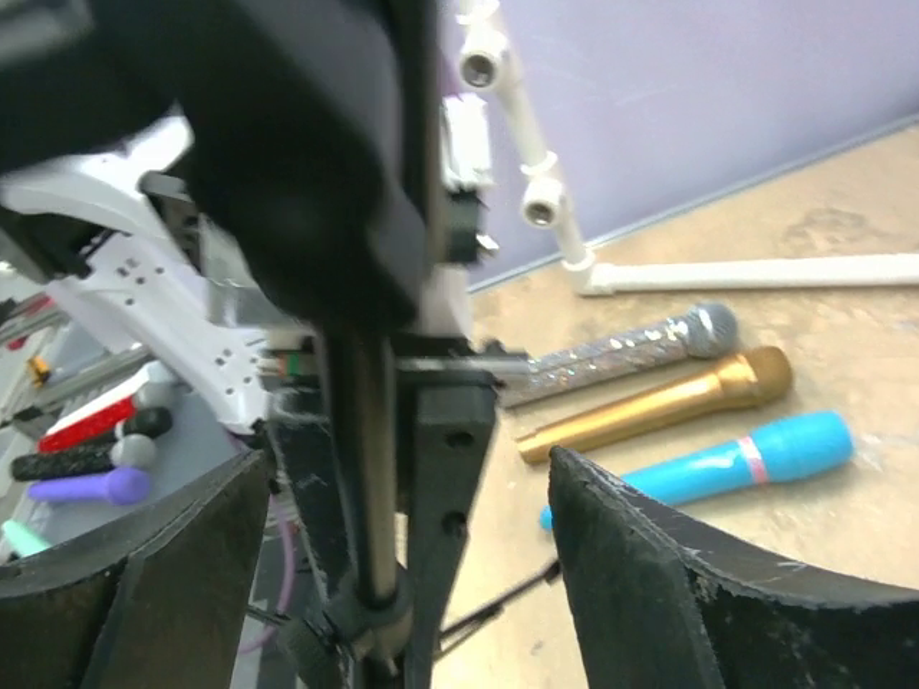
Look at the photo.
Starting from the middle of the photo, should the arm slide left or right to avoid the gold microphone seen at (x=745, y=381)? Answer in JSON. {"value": "left"}
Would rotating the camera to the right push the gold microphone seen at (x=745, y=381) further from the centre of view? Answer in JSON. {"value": "no"}
